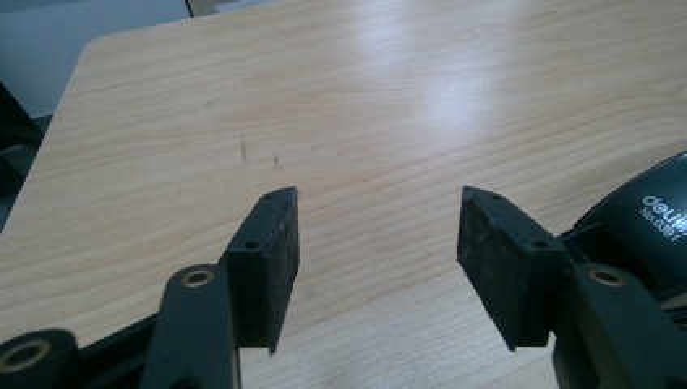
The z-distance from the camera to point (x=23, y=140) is 43 in.
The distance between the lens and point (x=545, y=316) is 3 in.
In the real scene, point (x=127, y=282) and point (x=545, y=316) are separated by 8 in, point to point.
